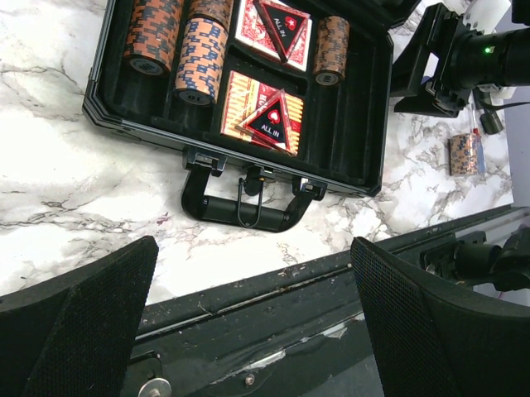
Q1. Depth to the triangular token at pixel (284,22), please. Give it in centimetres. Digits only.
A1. 34.6

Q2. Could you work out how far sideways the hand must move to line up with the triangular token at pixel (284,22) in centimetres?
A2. 2.5 right

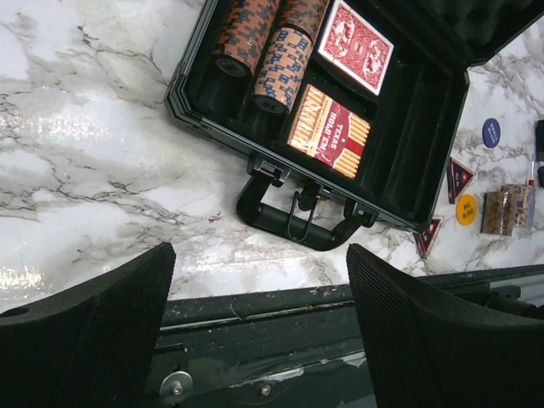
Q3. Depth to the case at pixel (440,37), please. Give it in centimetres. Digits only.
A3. 37.7

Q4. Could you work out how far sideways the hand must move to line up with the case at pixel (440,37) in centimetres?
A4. 19.7 right

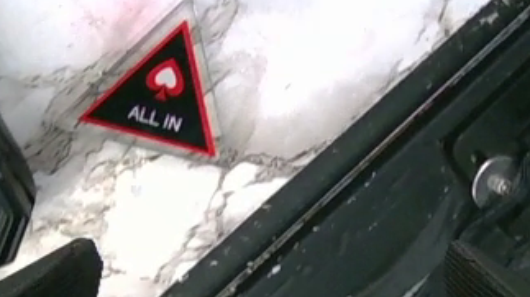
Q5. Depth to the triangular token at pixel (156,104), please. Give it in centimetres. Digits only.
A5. 25.3

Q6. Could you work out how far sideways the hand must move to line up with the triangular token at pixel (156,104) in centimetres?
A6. 4.9 left

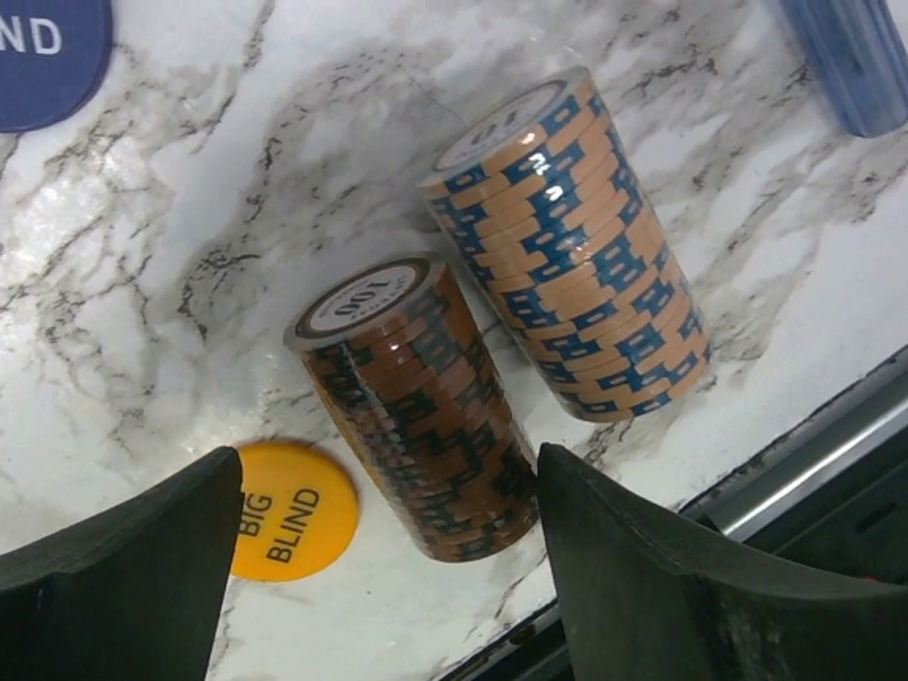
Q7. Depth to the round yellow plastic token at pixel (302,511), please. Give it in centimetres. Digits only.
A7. 18.0

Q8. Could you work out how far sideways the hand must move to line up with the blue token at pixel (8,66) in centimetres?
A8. 7.5 left

